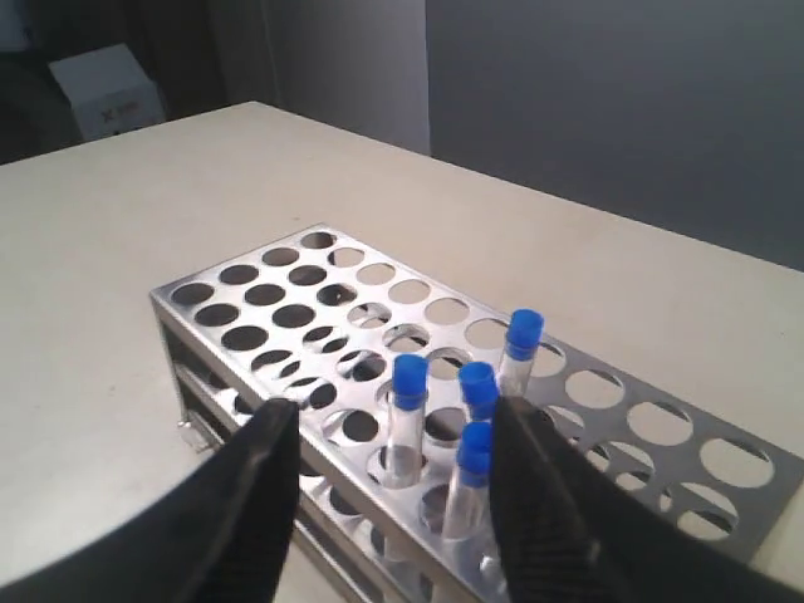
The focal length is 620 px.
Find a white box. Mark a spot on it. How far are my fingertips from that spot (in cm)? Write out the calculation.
Where the fingertips would meet: pixel (397, 440), depth ≈ 12.0 cm
White box: pixel (113, 97), depth ≈ 147.3 cm
Ahead = object depth − fingertip depth = 147.3 − 12.0 = 135.3 cm
Right of the fingertips ≈ -67.6 cm
Down from the fingertips ≈ -45.3 cm
Total distance = √(ahead² + right² + down²) = √(135.3² + (-67.6)² + (-45.3)²) = 157.9 cm
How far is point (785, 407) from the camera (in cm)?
34.1
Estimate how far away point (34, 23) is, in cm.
168.3
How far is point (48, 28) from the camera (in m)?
1.71
